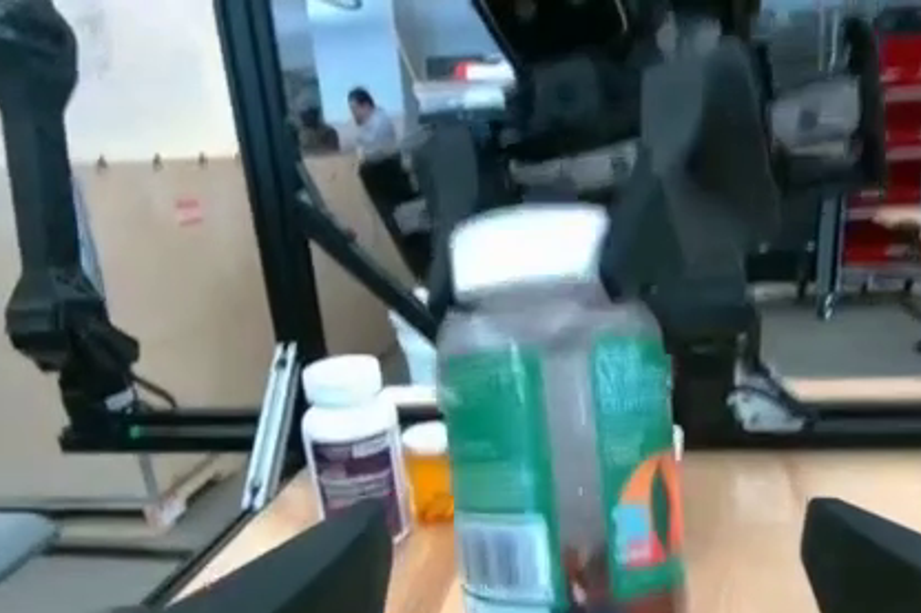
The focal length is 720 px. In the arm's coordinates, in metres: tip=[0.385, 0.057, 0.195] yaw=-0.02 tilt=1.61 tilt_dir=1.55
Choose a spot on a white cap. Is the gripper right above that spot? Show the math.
White cap: at (521, 244)
Spot straight below the gripper: below the image
Offset right in the image: about -0.009 m
Offset up in the image: about 0.089 m
Image right, in the arm's axes = (cos(yaw), sin(yaw)) = (cos(-0.02), sin(-0.02)) = (1.000, -0.020)
Image up, in the arm's axes = (-sin(yaw), cos(yaw)) = (0.020, 1.000)
Move = offset right * image right + offset up * image up = -0.009 * (1.000, -0.020) + 0.089 * (0.020, 1.000) = (-0.007, 0.089) m
Goal = tip + move = (0.385, 0.057) + (-0.007, 0.089) = (0.378, 0.146) m
Length of the move = sqrt((-0.007)^2 + 0.089^2) = 0.089 m
Lined up (within 0.02 m)? 0.089 >= 0.02, so no
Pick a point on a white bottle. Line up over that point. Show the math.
White bottle: at (350, 419)
Spot straight below the gripper: below the image
Offset right in the image: about -0.137 m
Offset up in the image: about 0.347 m
Image right, in the arm's axes = (cos(yaw), sin(yaw)) = (cos(-0.02), sin(-0.02)) = (1.000, -0.020)
Image up, in the arm's axes = (-sin(yaw), cos(yaw)) = (0.020, 1.000)
Move = offset right * image right + offset up * image up = -0.137 * (1.000, -0.020) + 0.347 * (0.020, 1.000) = (-0.130, 0.350) m
Goal = tip + move = (0.385, 0.057) + (-0.130, 0.350) = (0.255, 0.407) m
Length of the move = sqrt((-0.130)^2 + 0.350^2) = 0.373 m
Already lined up (within 0.02 m)? 0.373 >= 0.02, so no
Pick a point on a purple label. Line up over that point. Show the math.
Purple label: at (355, 479)
Spot straight below the gripper: below the image
Offset right in the image: about -0.139 m
Offset up in the image: about 0.341 m
Image right, in the arm's axes = (cos(yaw), sin(yaw)) = (cos(-0.02), sin(-0.02)) = (1.000, -0.020)
Image up, in the arm's axes = (-sin(yaw), cos(yaw)) = (0.020, 1.000)
Move = offset right * image right + offset up * image up = -0.139 * (1.000, -0.020) + 0.341 * (0.020, 1.000) = (-0.132, 0.344) m
Goal = tip + move = (0.385, 0.057) + (-0.132, 0.344) = (0.253, 0.401) m
Length of the move = sqrt((-0.132)^2 + 0.344^2) = 0.368 m
Already lined up (within 0.02 m)? 0.368 >= 0.02, so no
